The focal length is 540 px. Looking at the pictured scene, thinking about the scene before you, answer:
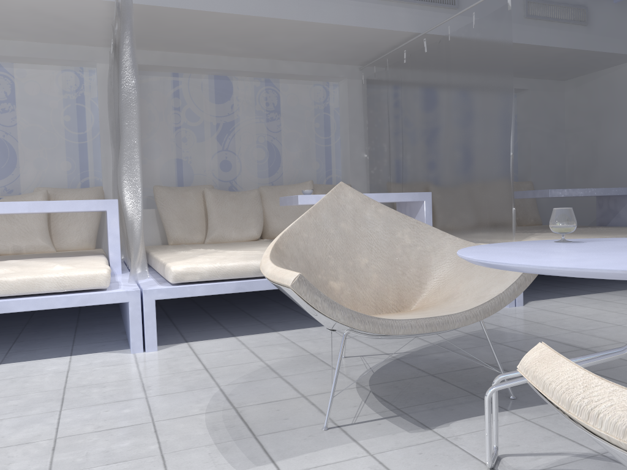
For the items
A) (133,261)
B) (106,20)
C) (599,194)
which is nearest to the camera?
(133,261)

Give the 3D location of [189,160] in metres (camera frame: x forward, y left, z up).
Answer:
(4.80, 1.10, 0.66)

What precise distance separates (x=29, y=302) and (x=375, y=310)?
1.52 meters

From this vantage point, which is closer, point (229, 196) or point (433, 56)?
point (433, 56)

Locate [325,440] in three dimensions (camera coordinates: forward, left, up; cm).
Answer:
(151, -3, -57)

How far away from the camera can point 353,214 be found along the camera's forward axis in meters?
2.22

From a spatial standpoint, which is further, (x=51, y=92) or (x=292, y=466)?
(x=51, y=92)

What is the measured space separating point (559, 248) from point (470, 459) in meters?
0.57

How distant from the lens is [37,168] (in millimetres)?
4359

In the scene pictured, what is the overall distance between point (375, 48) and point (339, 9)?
707 mm

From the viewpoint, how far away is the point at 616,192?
4.77 m

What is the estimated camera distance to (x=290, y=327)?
301 centimetres

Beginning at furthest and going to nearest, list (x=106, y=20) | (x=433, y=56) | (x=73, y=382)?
(x=433, y=56) → (x=106, y=20) → (x=73, y=382)

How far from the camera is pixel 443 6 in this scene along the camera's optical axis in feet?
14.1

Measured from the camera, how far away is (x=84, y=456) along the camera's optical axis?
146 cm

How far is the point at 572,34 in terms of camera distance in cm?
482

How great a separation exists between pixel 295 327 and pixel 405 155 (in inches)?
81.5

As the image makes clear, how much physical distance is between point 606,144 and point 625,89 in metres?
0.56

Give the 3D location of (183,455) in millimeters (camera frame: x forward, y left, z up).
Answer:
(1452, 348, -589)

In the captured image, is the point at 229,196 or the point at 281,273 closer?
the point at 281,273

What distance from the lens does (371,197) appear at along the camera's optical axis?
3.88 m

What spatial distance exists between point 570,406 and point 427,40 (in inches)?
172

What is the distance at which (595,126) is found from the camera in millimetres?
5762
